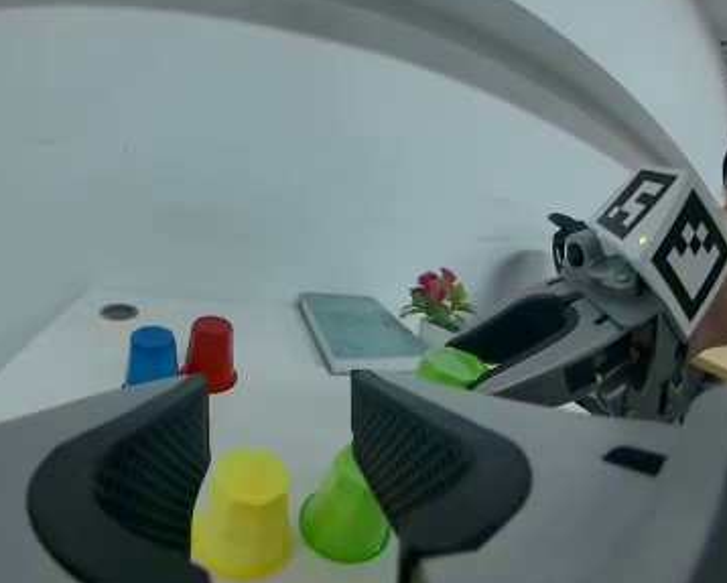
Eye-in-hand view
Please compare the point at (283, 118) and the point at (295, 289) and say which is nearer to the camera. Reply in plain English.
The nearer to the camera, of the point at (283, 118) and the point at (295, 289), is the point at (283, 118).
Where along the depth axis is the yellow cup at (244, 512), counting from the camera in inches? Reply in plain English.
The range from the camera to the yellow cup at (244, 512) is 6.2 inches.
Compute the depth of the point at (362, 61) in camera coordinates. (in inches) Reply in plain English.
The range from the camera to the point at (362, 61) is 21.0 inches.
